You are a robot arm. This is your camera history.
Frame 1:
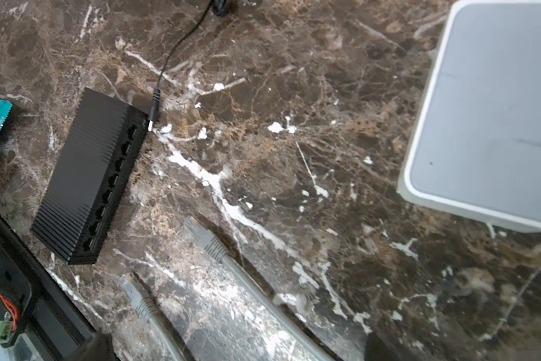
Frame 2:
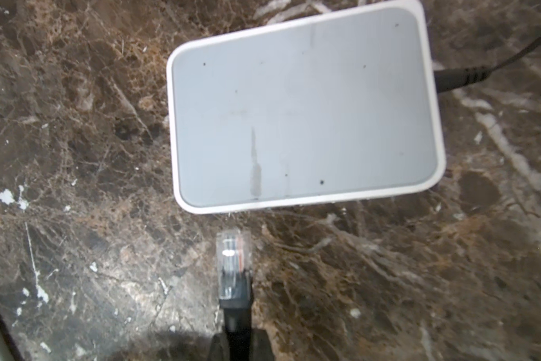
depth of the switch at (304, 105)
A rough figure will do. 11cm.
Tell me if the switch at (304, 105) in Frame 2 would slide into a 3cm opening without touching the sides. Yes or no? No.
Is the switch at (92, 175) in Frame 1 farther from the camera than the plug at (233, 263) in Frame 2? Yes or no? Yes.
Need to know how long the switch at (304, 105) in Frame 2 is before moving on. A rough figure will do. 11cm.
